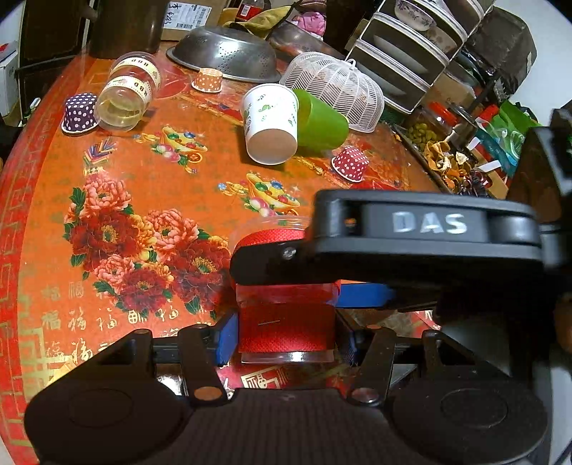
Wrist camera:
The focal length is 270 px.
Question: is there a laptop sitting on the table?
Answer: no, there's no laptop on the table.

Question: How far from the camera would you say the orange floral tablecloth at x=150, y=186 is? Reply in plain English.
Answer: The camera depth at the orange floral tablecloth at x=150, y=186 is 207 mm.

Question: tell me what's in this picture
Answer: a black gripper is around a red-looking container over an orange floral tablecloth, with cups, a jar, metal bowls and a white basket farther back.

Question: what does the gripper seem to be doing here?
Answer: grasping a red-looking container

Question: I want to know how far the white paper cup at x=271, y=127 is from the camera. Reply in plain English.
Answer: The white paper cup at x=271, y=127 has a depth from the camera of 237 mm.

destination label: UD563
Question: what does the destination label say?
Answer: the destination label says UD563.

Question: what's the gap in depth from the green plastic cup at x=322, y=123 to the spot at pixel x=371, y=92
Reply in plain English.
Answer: The offset in depth of the spot at pixel x=371, y=92 relative to the green plastic cup at x=322, y=123 is 123 mm.

